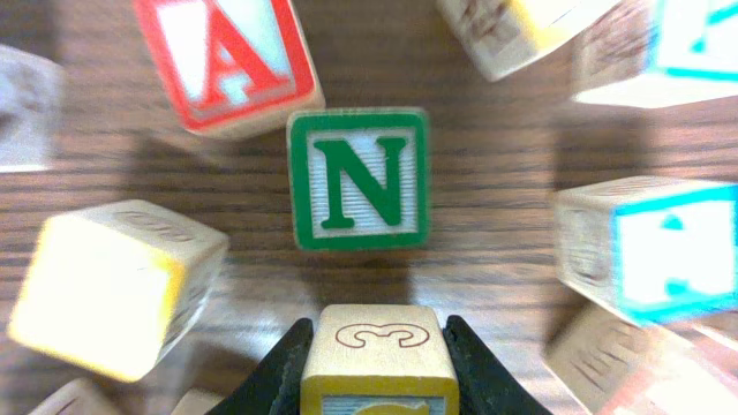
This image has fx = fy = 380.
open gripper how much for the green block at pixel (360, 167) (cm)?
about 2.9 cm
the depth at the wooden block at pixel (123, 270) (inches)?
about 3.1 in
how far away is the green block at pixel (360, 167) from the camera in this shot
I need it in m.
about 0.079 m
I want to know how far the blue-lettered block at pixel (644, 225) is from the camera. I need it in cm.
about 8.6 cm
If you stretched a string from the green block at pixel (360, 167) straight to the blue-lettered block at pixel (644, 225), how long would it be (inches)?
about 2.6 in
